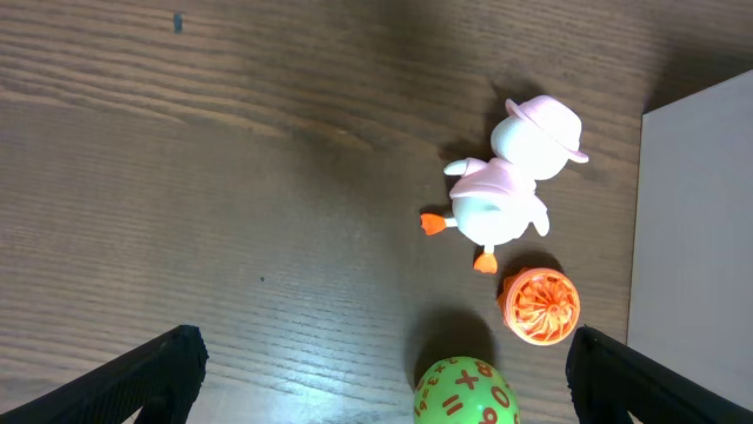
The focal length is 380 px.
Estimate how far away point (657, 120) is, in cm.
27.7
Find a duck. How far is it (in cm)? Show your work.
Location: (498, 205)
Edge pixels: (469, 238), (564, 105)
Size in pixels = sqrt((564 - 469)**2 + (238 - 105)**2) = 163 px
True size ~ 10.3 cm
Distance = focal length * true size / size in pixels = 380 * 10.3 / 163 = 24.0 cm
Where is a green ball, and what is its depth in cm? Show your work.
Location: (464, 392)
Edge pixels: (417, 390), (511, 390)
Size in pixels = 511 - 417 = 94 px
True size ~ 5.7 cm
Distance = focal length * true size / size in pixels = 380 * 5.7 / 94 = 23.0 cm
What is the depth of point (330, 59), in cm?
28.3
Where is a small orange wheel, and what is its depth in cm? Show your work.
Location: (539, 300)
Edge pixels: (500, 306), (579, 306)
Size in pixels = 579 - 500 = 79 px
True size ~ 5.3 cm
Distance = focal length * true size / size in pixels = 380 * 5.3 / 79 = 25.5 cm
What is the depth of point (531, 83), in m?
0.292
